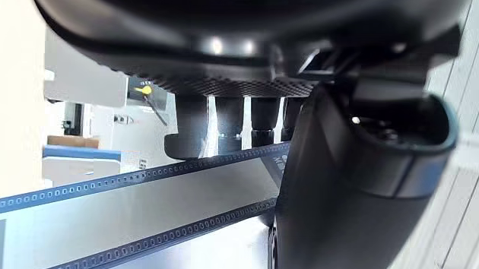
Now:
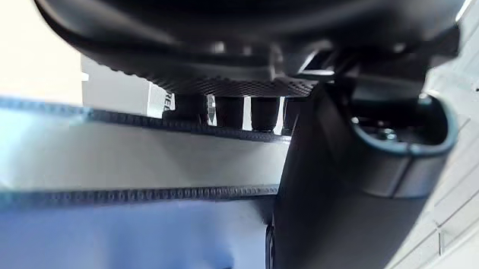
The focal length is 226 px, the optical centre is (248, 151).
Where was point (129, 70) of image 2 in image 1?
on the gripper
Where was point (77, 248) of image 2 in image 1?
out of view
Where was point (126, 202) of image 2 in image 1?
out of view
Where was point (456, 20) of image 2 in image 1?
on the gripper
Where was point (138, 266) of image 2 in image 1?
out of view
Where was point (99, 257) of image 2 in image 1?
out of view
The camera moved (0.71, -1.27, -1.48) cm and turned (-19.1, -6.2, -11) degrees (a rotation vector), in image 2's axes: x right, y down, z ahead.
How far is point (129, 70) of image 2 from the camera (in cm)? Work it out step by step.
Same point in image 1: it moves with the camera, so can't triangulate
Depth ≈ 6.1 cm
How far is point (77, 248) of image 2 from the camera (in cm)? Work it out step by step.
Same point in image 1: out of view, so can't triangulate
Depth ≈ 6.4 cm
